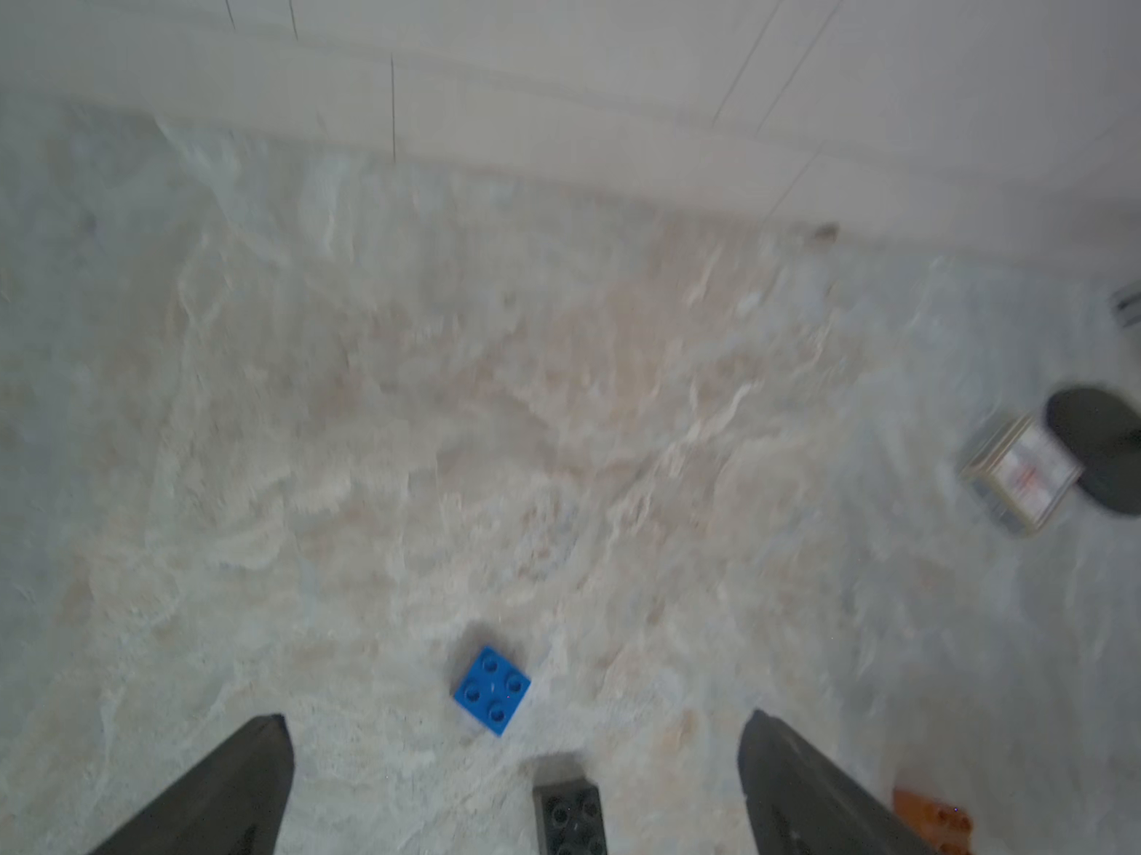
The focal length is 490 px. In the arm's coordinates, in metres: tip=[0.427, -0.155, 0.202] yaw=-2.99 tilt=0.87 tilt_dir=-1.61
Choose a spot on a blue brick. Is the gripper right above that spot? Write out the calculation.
Blue brick: at (491, 689)
Going straight down, the gripper lands at: (441, 694)
Error right in the image ~ 0.025 m
Error up in the image ~ 0.002 m
Image right, in the arm's axes = (cos(yaw), sin(yaw)) = (cos(-2.99), sin(-2.99)) = (-0.989, -0.151)
Image up, in the arm's axes = (-sin(yaw), cos(yaw)) = (0.151, -0.989)
Move = error right * image right + error up * image up = 0.025 * (-0.989, -0.151) + 0.002 * (0.151, -0.989) = (-0.024, -0.006) m
Goal = tip + move = (0.427, -0.155) + (-0.024, -0.006) = (0.403, -0.161) m
Distance to move = sqrt((-0.024)**2 + (-0.006)**2) = 0.025 m
Lined up (within 0.02 m)? 0.025 >= 0.02, so no
